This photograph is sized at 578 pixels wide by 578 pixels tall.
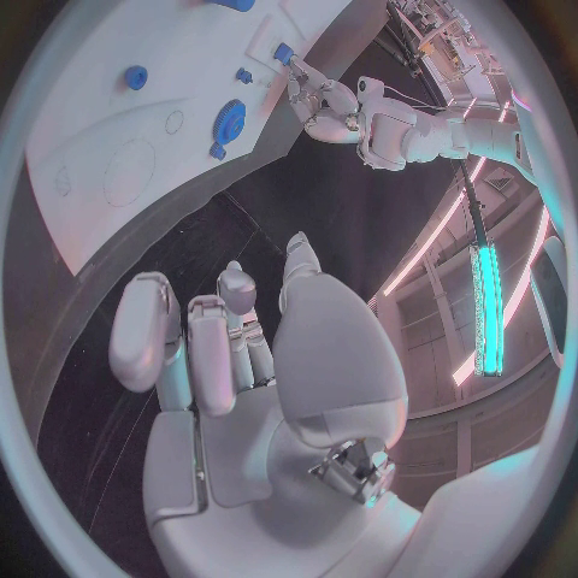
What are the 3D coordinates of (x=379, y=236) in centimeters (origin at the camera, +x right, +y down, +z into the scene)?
(71.1, -30.7, 105.8)

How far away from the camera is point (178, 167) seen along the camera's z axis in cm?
17.1

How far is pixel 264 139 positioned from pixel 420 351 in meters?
3.148

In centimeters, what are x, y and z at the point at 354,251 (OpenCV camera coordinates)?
(53.7, -22.7, 115.3)

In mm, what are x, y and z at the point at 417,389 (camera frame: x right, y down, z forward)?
(2214, 1344, 1959)

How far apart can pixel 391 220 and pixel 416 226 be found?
225mm

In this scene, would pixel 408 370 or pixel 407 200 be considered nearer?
pixel 407 200

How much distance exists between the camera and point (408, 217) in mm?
940

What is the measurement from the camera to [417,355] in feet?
6.958

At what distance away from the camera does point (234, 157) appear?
0.298 metres

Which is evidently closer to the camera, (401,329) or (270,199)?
(270,199)

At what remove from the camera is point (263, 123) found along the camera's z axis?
11.34 inches

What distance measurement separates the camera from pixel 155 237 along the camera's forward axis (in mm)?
227

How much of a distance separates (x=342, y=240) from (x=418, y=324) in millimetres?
2299

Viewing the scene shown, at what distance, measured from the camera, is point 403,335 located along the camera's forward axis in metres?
2.375

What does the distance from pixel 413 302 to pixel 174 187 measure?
10.675 ft

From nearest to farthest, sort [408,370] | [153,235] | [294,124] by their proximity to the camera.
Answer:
[153,235] → [294,124] → [408,370]

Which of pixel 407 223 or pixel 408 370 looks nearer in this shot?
pixel 407 223

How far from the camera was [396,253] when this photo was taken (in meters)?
1.095

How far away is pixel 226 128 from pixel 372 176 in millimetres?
1033

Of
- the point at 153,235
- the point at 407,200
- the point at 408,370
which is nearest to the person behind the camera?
the point at 153,235

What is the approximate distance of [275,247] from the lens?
1.265 m

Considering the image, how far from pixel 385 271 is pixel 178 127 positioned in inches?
56.46
